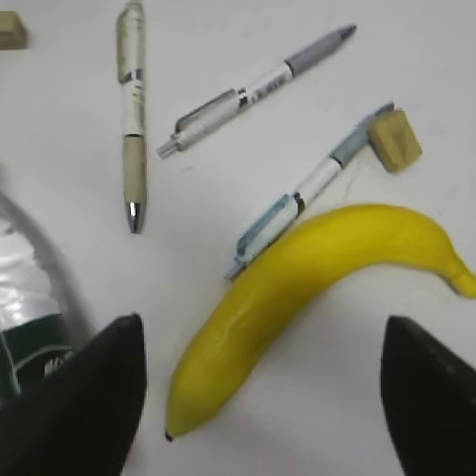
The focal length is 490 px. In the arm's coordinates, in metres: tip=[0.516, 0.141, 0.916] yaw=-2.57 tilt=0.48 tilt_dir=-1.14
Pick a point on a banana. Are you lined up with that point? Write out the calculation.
Banana: at (301, 288)
Where the gripper would land: (239, 310)
Offset right in the picture ≈ 0.031 m
Offset up in the picture ≈ 0.012 m
Picture right, in the arm's axes = (cos(yaw), sin(yaw)) = (cos(-2.57), sin(-2.57)) = (-0.841, -0.541)
Picture up, in the arm's axes = (-sin(yaw), cos(yaw)) = (0.541, -0.841)
Move = offset right * picture right + offset up * picture up = 0.031 * (-0.841, -0.541) + 0.012 * (0.541, -0.841) = (-0.020, -0.027) m
Goal = tip + move = (0.516, 0.141) + (-0.020, -0.027) = (0.496, 0.114) m
Length of the move = sqrt((-0.020)^2 + (-0.027)^2) = 0.034 m
Lined up (within 0.02 m)? 0.034 >= 0.02, so no
